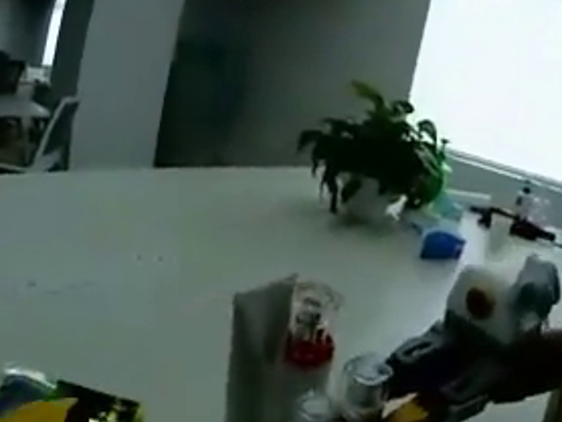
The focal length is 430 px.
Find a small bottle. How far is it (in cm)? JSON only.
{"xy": [364, 384], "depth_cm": 25.1}
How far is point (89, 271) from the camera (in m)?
0.544
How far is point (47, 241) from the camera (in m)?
0.590
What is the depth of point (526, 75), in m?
2.290
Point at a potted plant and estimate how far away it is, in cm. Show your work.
Pixel: (377, 158)
Endpoints: (334, 117), (420, 206)
Size in the image = sqrt((420 - 334)^2 + (206 - 117)^2) = 124 px
Real size: about 33.5 cm
Depth = focal length * real size / size in the image = 430 * 33.5 / 124 = 116.2 cm
